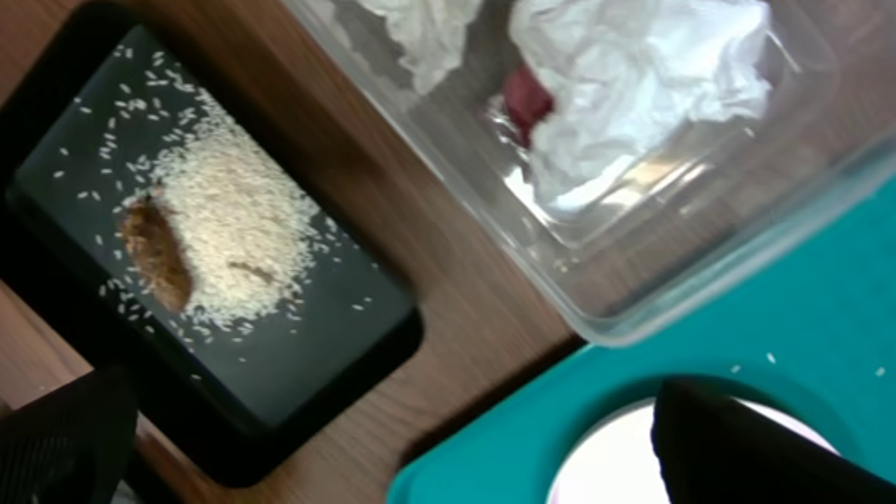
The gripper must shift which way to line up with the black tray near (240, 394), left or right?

The black tray near (240, 394)? left.

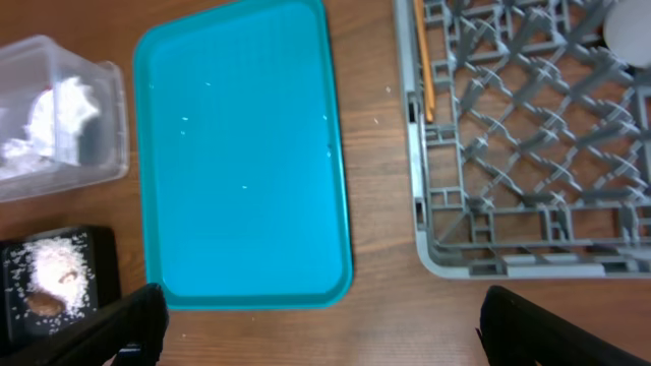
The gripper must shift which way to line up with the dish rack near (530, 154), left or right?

The dish rack near (530, 154)? right.

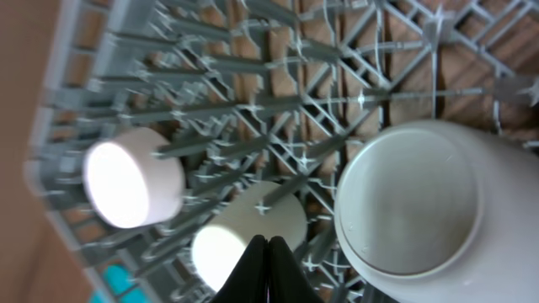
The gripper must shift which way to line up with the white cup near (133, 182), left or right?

The white cup near (133, 182)? left.

